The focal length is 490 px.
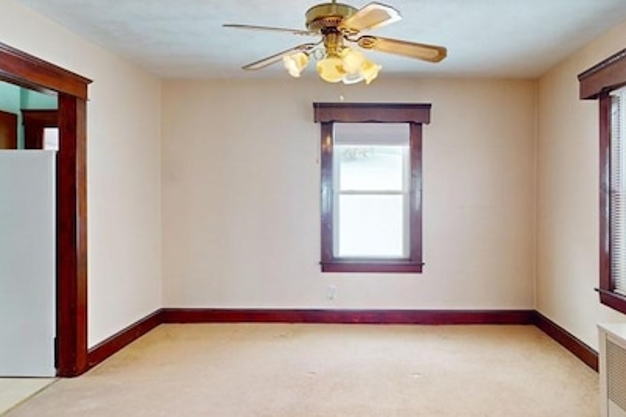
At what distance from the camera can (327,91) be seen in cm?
499

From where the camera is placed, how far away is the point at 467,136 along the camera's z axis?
16.1 ft

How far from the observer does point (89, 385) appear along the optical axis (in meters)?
3.64

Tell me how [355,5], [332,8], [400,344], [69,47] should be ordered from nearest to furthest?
[332,8]
[355,5]
[69,47]
[400,344]

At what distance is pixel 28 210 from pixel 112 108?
107 centimetres

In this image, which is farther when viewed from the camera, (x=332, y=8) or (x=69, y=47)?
(x=69, y=47)

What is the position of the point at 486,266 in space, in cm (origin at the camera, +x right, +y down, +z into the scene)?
(181, 60, 491)

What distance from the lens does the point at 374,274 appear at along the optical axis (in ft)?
16.5

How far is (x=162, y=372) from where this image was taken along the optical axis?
385cm

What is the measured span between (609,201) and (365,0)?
89.3 inches

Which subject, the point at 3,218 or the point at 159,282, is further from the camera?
the point at 159,282

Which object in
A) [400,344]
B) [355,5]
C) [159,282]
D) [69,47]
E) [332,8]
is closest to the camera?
[332,8]

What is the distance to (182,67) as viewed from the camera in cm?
465

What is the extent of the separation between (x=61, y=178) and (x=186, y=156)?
5.06 feet

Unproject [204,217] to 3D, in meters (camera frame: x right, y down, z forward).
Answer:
(-1.11, 0.08, 5.20)

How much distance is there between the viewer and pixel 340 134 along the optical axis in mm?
5039

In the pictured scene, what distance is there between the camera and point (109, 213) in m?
4.26

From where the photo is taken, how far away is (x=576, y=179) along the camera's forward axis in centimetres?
387

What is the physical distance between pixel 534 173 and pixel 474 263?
1.13 m

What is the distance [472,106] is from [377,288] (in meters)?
2.14

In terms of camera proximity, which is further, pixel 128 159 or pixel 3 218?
pixel 128 159

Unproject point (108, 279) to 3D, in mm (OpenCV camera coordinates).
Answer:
(-1687, 585, 4242)

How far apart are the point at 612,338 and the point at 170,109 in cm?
445
